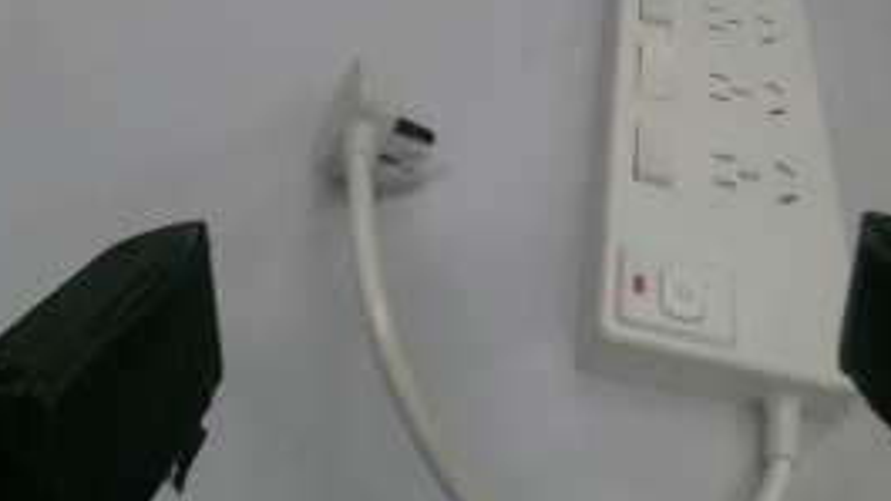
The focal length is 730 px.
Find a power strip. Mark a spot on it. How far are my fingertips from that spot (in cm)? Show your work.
Where the fingertips would meet: at (516, 257), depth ≈ 11.4 cm
Power strip: at (717, 260), depth ≈ 23.9 cm
Ahead = object depth - fingertip depth = 23.9 - 11.4 = 12.5 cm
Right of the fingertips ≈ 7.7 cm
Down from the fingertips ≈ 0.9 cm
Distance = sqrt(ahead^2 + right^2 + down^2) = sqrt(12.5^2 + 7.7^2 + 0.9^2) = 14.7 cm
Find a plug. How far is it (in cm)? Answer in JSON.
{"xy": [361, 126], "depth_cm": 23.8}
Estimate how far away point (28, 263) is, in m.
0.23
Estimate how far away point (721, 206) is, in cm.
25.3
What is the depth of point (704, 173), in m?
0.26
